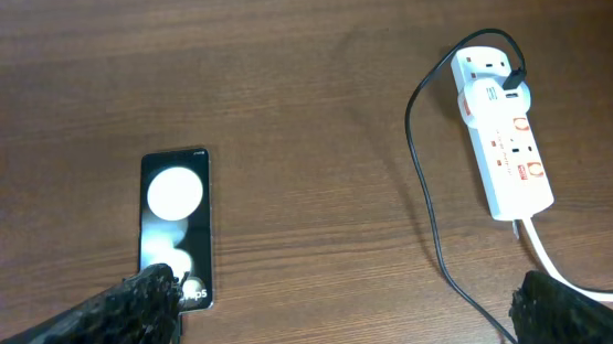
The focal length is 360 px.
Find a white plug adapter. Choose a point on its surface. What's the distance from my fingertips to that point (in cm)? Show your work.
Where the fingertips would meet: pixel (349, 285), depth ≈ 9.5 cm
White plug adapter: pixel (494, 106), depth ≈ 37.5 cm
Ahead = object depth - fingertip depth = 37.5 - 9.5 = 28.0 cm
Right of the fingertips ≈ 15.1 cm
Down from the fingertips ≈ -8.5 cm
Total distance = √(ahead² + right² + down²) = √(28.0² + 15.1² + (-8.5)²) = 32.9 cm
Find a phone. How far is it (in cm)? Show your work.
Location: (175, 175)
Edges: (141, 231), (211, 229)
Apparent size = √((211 - 141)² + (231 - 229)²) = 70 px
True size ≈ 7.1 cm
Depth = focal length · true size / apparent size = 360 · 7.1 / 70 = 36.5 cm
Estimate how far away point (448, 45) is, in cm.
47.2
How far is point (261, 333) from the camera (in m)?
0.34
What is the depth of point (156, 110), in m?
0.41
